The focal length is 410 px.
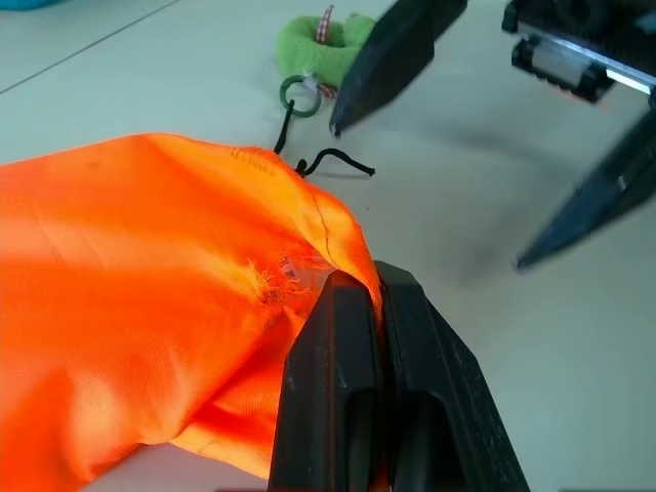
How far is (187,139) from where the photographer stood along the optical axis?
12.5cm

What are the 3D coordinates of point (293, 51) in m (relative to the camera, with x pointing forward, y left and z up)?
(0.229, 0.020, 0.112)

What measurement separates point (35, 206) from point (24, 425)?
0.066 m

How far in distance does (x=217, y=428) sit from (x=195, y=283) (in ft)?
0.127

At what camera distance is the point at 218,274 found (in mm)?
112

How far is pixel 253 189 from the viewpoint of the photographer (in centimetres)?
11.3

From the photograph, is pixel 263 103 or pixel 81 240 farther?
pixel 263 103

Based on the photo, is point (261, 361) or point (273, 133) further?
point (273, 133)

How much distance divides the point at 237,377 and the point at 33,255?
3.02 inches

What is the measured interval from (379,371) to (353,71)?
0.108 meters

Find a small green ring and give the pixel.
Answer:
(299, 94)

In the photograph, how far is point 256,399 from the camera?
0.102 metres

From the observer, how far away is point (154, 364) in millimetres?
103

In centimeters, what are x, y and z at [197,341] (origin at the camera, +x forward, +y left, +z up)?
(10.5, 3.4, -2.5)

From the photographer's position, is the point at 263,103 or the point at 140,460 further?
the point at 263,103

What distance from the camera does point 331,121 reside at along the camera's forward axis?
135 mm

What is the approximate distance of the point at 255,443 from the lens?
9.8cm

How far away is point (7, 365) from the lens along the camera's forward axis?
4.19 inches
